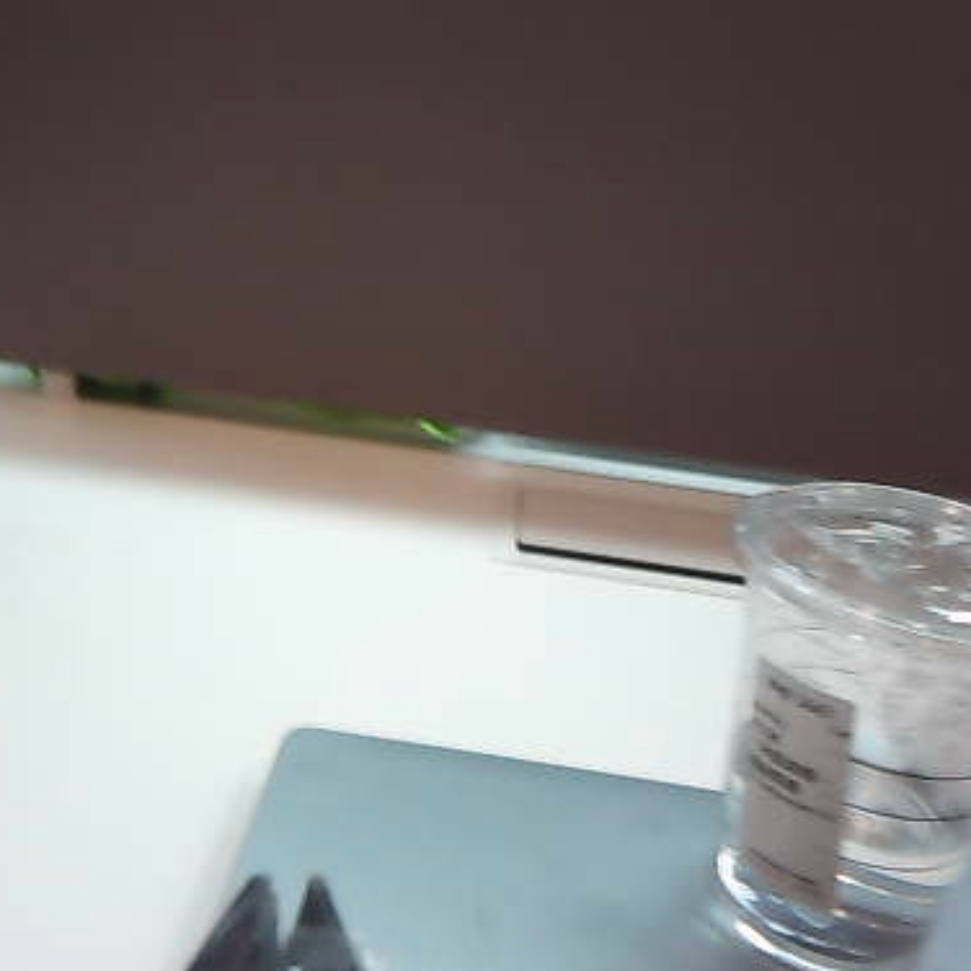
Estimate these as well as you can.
What is the distance between the camera and the cup at [910, 621], in m? Use a full sentence.
From the viewpoint of this photo, the cup at [910, 621] is 0.299 meters away.
Would you mind estimating how wide the white label at [796, 760] is, in m? Use a full sentence.
To grasp the white label at [796, 760], the gripper must open about 0.031 meters.
Could you work out the distance between the cup at [910, 621] and the white label at [796, 760], in m? Use a full sentence.
As the crow flies, the cup at [910, 621] to the white label at [796, 760] is 0.055 meters.
Can you tell how far the white label at [796, 760] is from the camera, in m? Use a full sentence.
Seen from the camera, the white label at [796, 760] lies at a depth of 0.327 meters.
